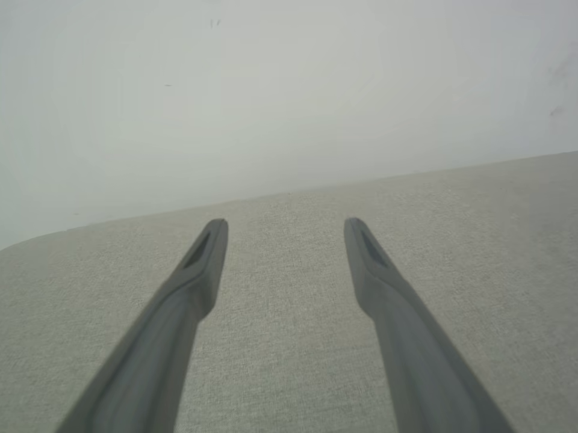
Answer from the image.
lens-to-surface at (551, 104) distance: 64cm
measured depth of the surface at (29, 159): 59cm
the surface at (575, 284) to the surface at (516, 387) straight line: 12cm
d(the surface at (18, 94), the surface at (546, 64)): 107cm
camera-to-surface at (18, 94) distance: 53cm
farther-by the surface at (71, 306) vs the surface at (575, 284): 6cm
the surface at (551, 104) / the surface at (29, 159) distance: 116cm
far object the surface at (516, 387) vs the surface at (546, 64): The surface at (546, 64)
